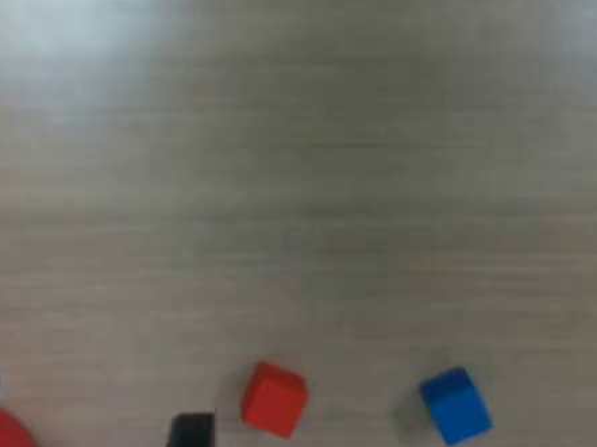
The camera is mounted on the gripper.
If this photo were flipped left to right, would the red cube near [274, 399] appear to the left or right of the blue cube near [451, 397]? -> right
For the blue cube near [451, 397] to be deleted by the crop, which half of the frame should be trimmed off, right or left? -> right
